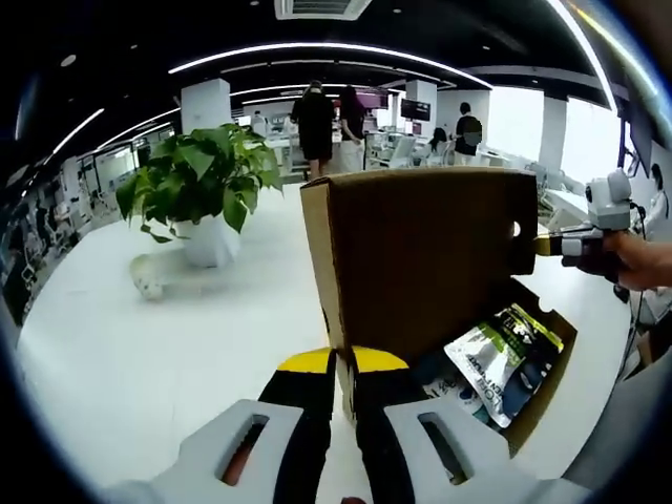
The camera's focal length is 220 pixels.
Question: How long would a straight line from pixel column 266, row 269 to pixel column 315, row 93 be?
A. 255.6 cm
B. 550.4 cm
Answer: A. 255.6 cm

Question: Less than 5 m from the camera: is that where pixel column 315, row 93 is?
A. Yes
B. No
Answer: A. Yes

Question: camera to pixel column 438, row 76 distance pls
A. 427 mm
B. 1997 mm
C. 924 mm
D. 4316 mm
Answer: D. 4316 mm

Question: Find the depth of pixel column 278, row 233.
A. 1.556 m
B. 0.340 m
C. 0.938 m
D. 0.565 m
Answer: D. 0.565 m

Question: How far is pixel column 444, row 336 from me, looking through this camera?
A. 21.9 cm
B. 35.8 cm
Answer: A. 21.9 cm

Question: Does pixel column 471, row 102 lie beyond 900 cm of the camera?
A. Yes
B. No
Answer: B. No

